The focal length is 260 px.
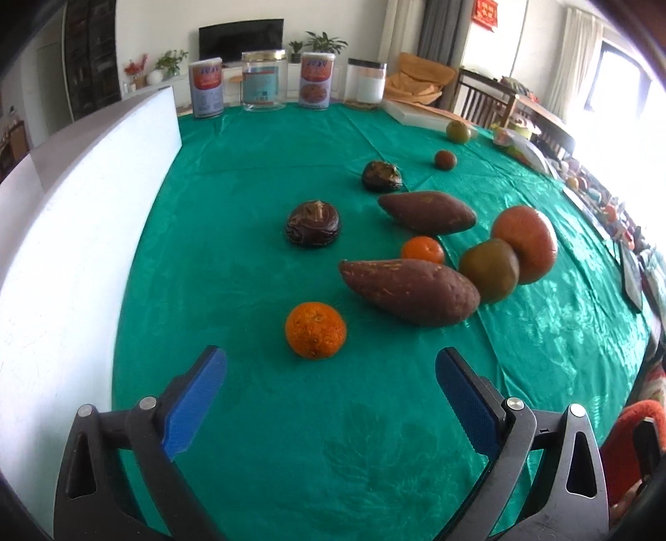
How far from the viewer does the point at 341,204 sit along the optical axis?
0.228m

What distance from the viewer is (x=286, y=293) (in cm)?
16.4

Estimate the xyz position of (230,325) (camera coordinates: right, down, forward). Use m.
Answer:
(-0.060, 0.030, 0.145)

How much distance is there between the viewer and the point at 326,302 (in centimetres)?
16.2

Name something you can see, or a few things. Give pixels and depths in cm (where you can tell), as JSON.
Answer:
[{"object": "larger sweet potato", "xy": [410, 290], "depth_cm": 13.6}, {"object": "dark wrinkled fruit", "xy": [313, 224], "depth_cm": 17.9}, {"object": "small orange", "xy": [423, 249], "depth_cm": 16.8}, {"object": "long white box", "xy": [83, 208]}, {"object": "green tablecloth", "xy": [258, 137], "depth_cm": 31.6}, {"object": "mandarin", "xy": [315, 330], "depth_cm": 12.5}]

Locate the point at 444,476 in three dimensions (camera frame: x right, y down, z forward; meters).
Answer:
(0.063, 0.110, 0.098)

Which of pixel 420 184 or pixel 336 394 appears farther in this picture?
pixel 420 184

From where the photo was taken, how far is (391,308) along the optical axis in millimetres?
146

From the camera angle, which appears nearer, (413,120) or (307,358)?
(307,358)

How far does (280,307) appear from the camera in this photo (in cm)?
15.7

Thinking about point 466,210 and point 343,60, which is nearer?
point 466,210

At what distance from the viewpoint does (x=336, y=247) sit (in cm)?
19.3

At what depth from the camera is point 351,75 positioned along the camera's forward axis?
0.408 metres

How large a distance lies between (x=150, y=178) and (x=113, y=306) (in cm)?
14.3

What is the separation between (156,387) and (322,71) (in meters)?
0.507

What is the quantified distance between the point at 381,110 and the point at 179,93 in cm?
253.6

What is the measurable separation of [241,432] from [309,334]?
0.064 m

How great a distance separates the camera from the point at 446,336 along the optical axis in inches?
6.06
